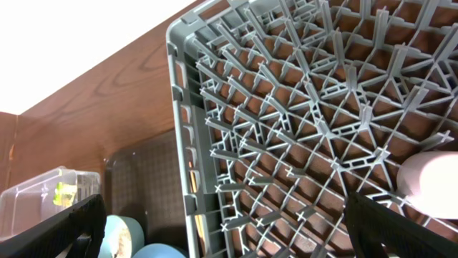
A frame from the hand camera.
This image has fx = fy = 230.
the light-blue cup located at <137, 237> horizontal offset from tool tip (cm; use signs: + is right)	-3.2
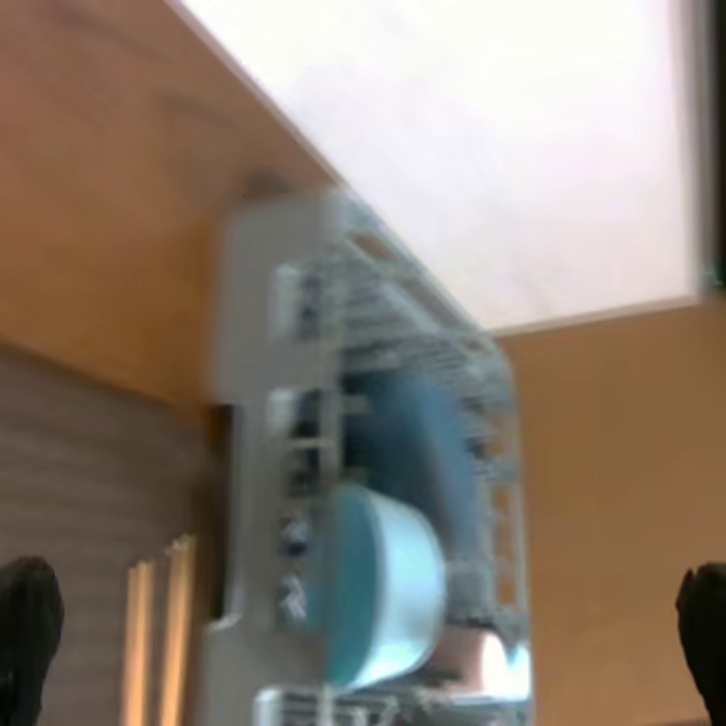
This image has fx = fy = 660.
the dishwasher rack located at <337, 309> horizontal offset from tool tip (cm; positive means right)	-2.8
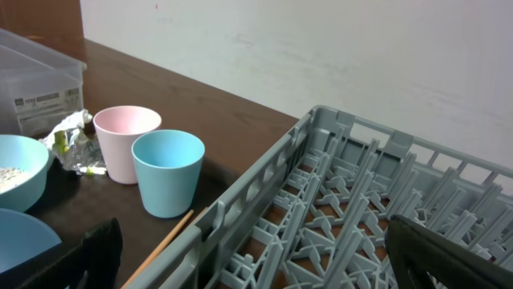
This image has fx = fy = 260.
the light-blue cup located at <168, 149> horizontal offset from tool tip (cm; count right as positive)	-10.5
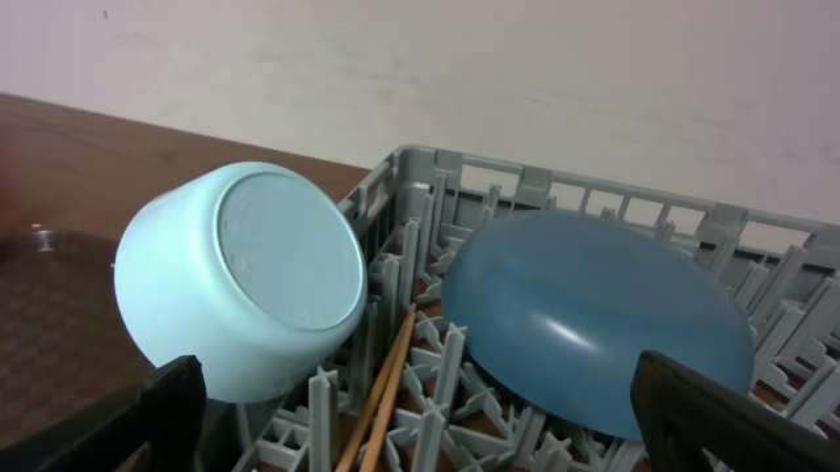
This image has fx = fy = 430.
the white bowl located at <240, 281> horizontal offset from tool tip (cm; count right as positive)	-7.0
